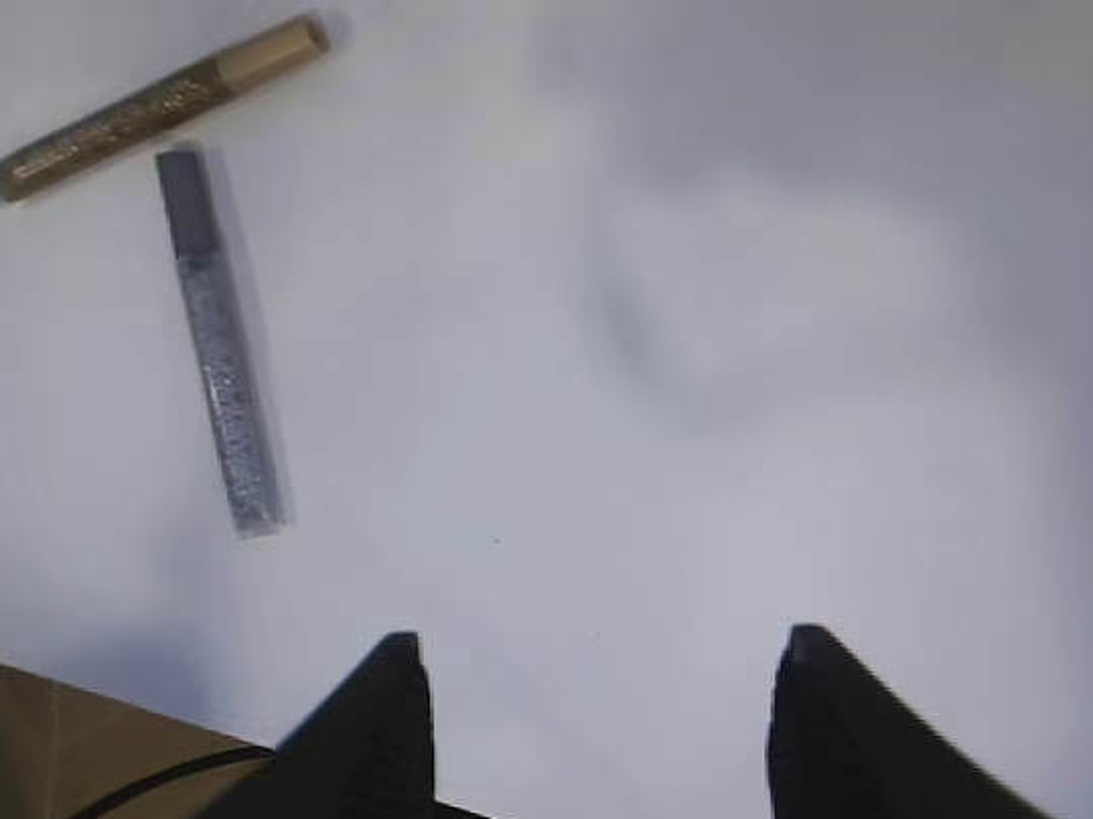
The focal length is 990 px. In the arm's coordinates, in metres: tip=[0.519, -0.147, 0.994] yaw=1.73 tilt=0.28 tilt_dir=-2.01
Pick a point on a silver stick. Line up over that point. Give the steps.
Silver stick: at (224, 345)
Spot straight below the gripper: (733, 365)
Error right in the image ≈ -0.170 m
Error up in the image ≈ 0.000 m
Image right, in the arm's axes = (cos(yaw), sin(yaw)) = (cos(1.73), sin(1.73)) = (-0.159, 0.987)
Image up, in the arm's axes = (-sin(yaw), cos(yaw)) = (-0.987, -0.159)
Move = error right · image right + error up · image up = -0.170 · (-0.159, 0.987) + 0.000 · (-0.987, -0.159) = (0.027, -0.168) m
Target = tip + move = (0.519, -0.147) + (0.027, -0.168) = (0.546, -0.315) m
Distance to move = √(0.027² + (-0.168)²) = 0.170 m
Lined up before moving (within 0.02 m)? 0.170 ≥ 0.02, so no
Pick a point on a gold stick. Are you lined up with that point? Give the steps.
Gold stick: at (157, 110)
Spot straight below the gripper: (733, 365)
Error right in the image ≈ -0.188 m
Error up in the image ≈ 0.076 m
Image right, in the arm's axes = (cos(yaw), sin(yaw)) = (cos(1.73), sin(1.73)) = (-0.159, 0.987)
Image up, in the arm's axes = (-sin(yaw), cos(yaw)) = (-0.987, -0.159)
Move = error right · image right + error up · image up = -0.188 · (-0.159, 0.987) + 0.076 · (-0.987, -0.159) = (-0.045, -0.198) m
Target = tip + move = (0.519, -0.147) + (-0.045, -0.198) = (0.474, -0.345) m
Distance to move = √((-0.045)² + (-0.198)²) = 0.203 m
Lined up (within 0.02 m)? 0.203 ≥ 0.02, so no
